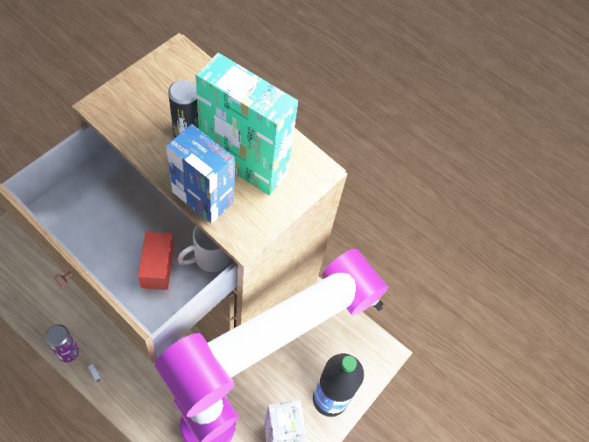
> If I drew a straight line from the bottle at (337, 384) to the can at (183, 105), how long would it be? Measure in m. Round it.
The distance is about 0.7 m.
> If I drew a straight line from the point at (145, 222) to the box at (285, 422), how long would it be? Measure in m. Round it.
It's about 0.5 m.
> Can you tell how far the bottle at (337, 384) is from the camera? Measure in m. Round it.
It's 1.5 m away.
> Camera distance of the point at (293, 114)? Measure in m. Round it.
1.1 m.
> Between the can at (183, 105) and the point at (366, 421), what's closest to the camera?
The can at (183, 105), it seems.
> Looking at this photo, is the point at (326, 414) or the point at (126, 220) farther from where the picture was taken?
I think the point at (326, 414).
> The box at (285, 422) is how far from the camera? Measure in m. Round it.
About 1.5 m from the camera.
